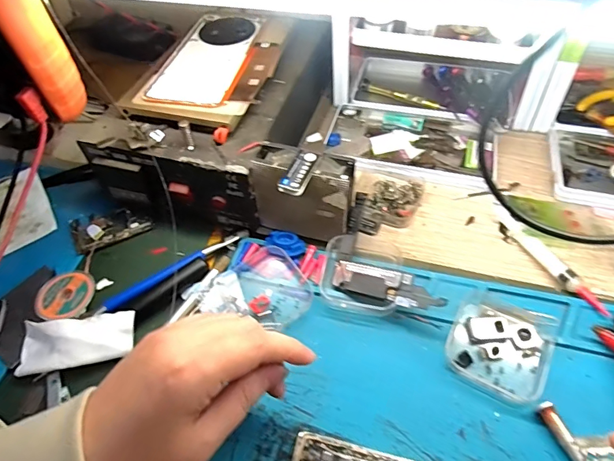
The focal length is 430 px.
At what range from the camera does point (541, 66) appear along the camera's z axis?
41.0cm

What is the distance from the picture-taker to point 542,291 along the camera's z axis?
35.4 cm

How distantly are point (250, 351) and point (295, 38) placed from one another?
0.328 meters

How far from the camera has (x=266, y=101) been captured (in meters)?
0.388

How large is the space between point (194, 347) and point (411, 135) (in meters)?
0.340

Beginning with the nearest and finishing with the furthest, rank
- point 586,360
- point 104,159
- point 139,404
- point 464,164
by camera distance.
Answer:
point 139,404 < point 586,360 < point 104,159 < point 464,164

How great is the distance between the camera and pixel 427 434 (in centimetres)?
29.8

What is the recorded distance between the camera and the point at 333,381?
1.051ft

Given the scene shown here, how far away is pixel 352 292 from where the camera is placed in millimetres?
353

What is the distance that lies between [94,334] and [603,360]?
37.4 centimetres

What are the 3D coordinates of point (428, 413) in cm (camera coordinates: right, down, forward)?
(8.1, 12.0, 30.5)

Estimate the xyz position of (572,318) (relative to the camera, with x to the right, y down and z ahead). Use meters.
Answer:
(0.199, 0.064, 0.337)

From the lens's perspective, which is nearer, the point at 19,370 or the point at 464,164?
the point at 19,370

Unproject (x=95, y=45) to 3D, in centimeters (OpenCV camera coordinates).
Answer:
(-30.0, -26.3, 57.4)

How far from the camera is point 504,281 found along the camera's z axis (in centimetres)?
36.2

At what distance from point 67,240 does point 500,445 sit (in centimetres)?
39.2

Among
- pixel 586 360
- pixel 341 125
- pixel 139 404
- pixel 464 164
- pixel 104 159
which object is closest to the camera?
pixel 139 404

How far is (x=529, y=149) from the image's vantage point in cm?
45.8

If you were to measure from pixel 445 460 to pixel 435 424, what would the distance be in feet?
0.067

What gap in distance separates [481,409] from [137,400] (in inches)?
8.65

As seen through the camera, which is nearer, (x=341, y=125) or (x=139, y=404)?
(x=139, y=404)

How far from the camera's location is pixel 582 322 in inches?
13.14

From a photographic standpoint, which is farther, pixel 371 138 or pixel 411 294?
pixel 371 138
